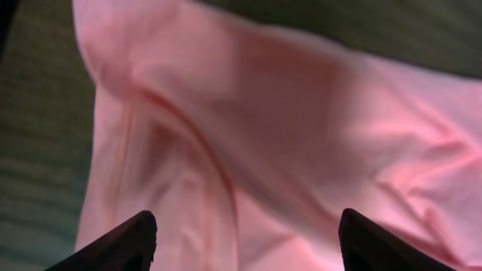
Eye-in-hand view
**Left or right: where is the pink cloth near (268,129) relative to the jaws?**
right

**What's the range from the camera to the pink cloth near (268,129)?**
I'd estimate 14.4 centimetres.

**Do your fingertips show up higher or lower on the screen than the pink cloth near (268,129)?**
The fingertips are lower in the camera image.

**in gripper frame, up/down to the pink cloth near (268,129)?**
Approximately 1.2 centimetres up.

